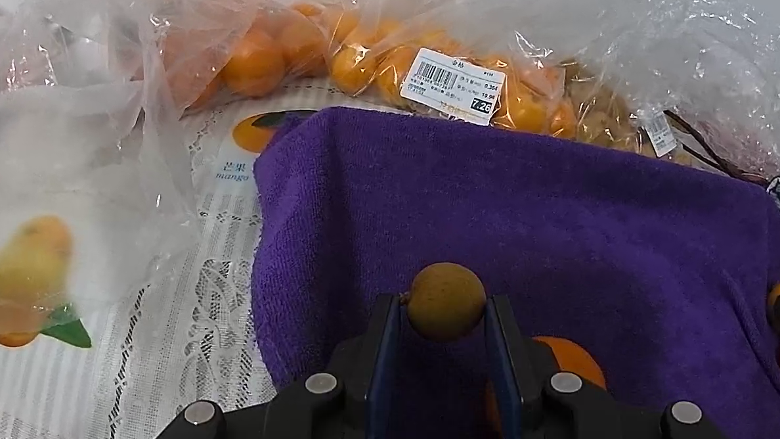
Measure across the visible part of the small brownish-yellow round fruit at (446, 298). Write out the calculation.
Physical size: about 2.4 cm
Edge pixels: (432, 339), (458, 265)
Size in pixels = sqrt((458 - 432)^2 + (339 - 265)^2) = 78 px
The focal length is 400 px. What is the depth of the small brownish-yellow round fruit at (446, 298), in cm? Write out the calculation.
Distance from the camera = focal length * physical size / size in pixels = 400 * 2.4 / 78 = 12.3 cm
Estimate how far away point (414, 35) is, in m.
0.246
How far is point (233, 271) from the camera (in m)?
0.142
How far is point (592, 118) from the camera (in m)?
0.263
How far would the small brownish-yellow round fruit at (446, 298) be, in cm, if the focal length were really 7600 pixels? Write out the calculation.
Distance from the camera = focal length * physical size / size in pixels = 7600 * 2.4 / 78 = 233.8 cm
